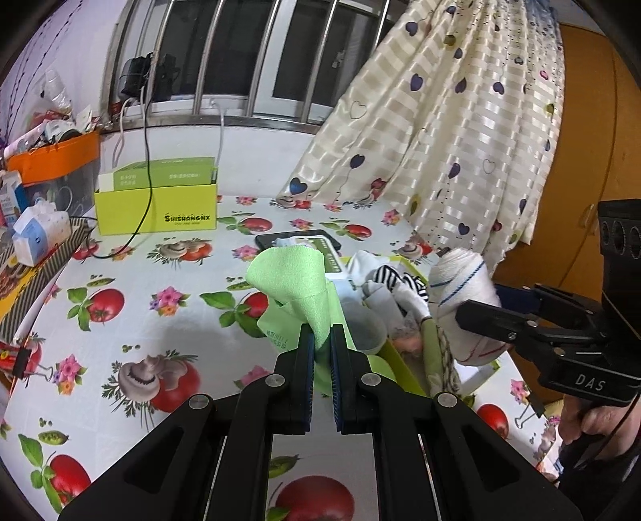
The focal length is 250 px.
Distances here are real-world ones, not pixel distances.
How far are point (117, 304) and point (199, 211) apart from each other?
0.799 ft

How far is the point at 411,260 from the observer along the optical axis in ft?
1.698

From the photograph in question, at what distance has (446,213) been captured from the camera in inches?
32.01

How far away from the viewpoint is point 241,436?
5.3cm

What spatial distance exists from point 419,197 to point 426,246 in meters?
0.263

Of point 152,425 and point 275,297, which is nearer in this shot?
point 275,297

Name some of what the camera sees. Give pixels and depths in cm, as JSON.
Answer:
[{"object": "green cloth", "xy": [293, 282], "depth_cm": 12.2}]

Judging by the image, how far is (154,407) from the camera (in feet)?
0.572

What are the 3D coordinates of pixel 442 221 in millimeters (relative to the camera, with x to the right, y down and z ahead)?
(466, -181, 832)

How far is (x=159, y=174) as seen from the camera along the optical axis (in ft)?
1.173

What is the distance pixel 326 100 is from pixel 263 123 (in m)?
0.219

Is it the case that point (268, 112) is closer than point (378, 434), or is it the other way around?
point (378, 434)

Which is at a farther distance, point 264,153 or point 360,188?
point 360,188

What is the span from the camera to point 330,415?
0.721 ft

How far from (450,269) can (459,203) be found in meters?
0.801

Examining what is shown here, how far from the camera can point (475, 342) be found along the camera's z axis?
0.129 meters

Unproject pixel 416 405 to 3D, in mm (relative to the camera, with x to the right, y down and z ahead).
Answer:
(32, 45, 69)

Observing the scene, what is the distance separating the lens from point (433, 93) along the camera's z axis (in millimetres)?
484
